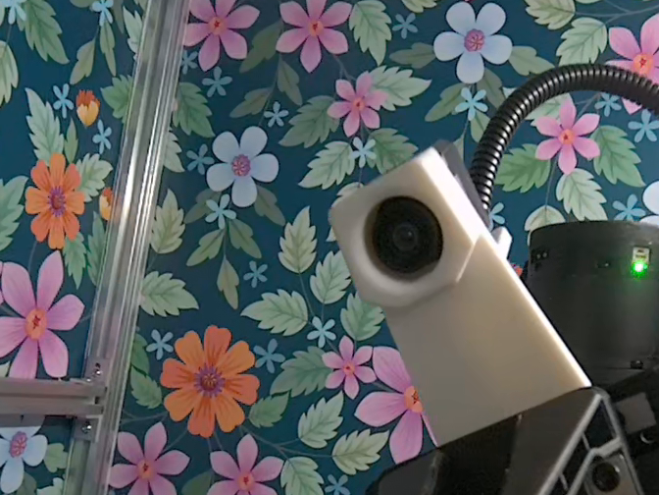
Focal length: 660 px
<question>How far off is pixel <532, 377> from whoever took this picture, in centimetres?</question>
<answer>Around 17.4 centimetres</answer>
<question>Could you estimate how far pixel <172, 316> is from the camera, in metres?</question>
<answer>Around 0.822 metres</answer>
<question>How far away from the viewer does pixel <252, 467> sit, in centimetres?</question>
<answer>Around 75.7 centimetres</answer>
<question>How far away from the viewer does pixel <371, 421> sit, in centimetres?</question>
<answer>Around 73.3 centimetres</answer>
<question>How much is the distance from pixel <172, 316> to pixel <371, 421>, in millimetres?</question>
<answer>Around 268 millimetres</answer>
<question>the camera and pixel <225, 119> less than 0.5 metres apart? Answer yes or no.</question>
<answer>No</answer>
